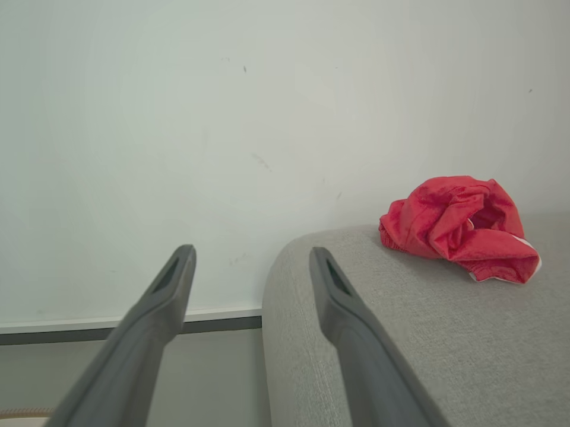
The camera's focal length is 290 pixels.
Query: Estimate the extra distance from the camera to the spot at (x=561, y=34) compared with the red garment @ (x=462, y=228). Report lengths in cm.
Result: 24.2
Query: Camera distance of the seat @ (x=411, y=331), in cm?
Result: 27.3
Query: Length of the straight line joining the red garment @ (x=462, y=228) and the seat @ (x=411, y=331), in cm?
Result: 13.1
